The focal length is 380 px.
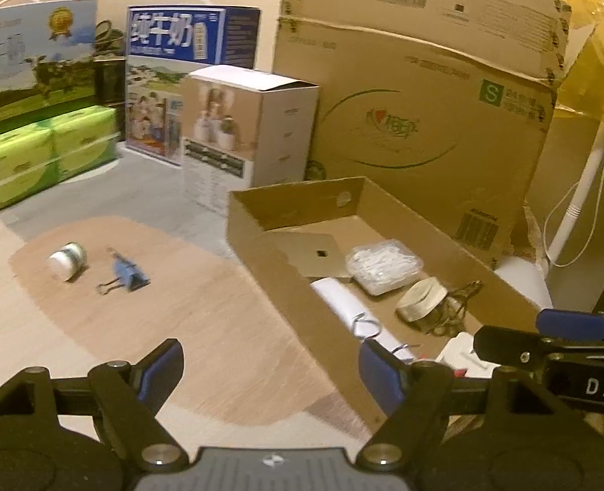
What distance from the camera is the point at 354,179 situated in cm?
52.3

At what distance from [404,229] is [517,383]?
16.53 inches

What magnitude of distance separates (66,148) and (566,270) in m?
1.17

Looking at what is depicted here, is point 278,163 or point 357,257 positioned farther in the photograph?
point 278,163

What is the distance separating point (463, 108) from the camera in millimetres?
428

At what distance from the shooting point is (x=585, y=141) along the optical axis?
72.7 cm

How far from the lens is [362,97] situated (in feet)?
1.58

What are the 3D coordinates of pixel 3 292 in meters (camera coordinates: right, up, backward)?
(-0.314, -0.049, -0.305)

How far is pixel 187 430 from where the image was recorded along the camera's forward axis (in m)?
0.25

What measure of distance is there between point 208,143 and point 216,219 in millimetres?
103

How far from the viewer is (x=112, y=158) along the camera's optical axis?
1.951 ft

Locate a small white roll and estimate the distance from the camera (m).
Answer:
(68, 260), 0.334 m

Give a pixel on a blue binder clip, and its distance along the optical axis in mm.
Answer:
(126,278), 353 mm

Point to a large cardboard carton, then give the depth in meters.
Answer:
[425,120], 0.458 meters

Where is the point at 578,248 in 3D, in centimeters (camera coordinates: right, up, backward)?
(73.8, -0.2, -80.4)

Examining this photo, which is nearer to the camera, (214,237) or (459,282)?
(459,282)

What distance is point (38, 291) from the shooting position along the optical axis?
322mm

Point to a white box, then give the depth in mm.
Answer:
[250,133], 426 mm

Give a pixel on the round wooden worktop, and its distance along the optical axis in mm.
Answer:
(192,318), 341 mm

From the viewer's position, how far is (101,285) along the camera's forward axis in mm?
350

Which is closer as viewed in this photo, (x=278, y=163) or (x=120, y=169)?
(x=278, y=163)

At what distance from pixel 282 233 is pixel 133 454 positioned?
42.5 cm
